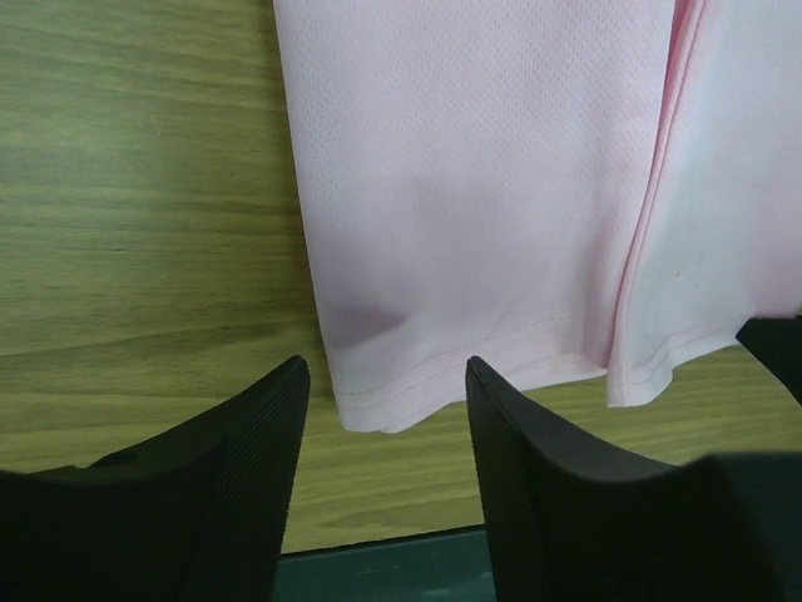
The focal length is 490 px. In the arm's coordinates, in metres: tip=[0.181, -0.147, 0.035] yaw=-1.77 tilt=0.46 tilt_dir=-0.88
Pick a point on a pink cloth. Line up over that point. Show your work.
Pink cloth: pixel (544, 184)
Where the gripper would land: (365, 329)
Gap right in the picture ≈ 0.062 m
Gap up in the picture ≈ 0.044 m
Picture right, in the arm's axes = (cos(yaw), sin(yaw)) = (cos(-1.77), sin(-1.77)) = (-0.198, -0.980)
Picture up, in the arm's axes = (-sin(yaw), cos(yaw)) = (0.980, -0.198)
Move = gap right × picture right + gap up × picture up = 0.062 × (-0.198, -0.980) + 0.044 × (0.980, -0.198) = (0.031, -0.069) m
Goal = tip + move = (0.181, -0.147) + (0.031, -0.069) = (0.212, -0.216) m
Length of the move = √(0.031² + (-0.069)²) = 0.076 m
Lined up before moving (within 0.02 m)? 0.076 ≥ 0.02, so no
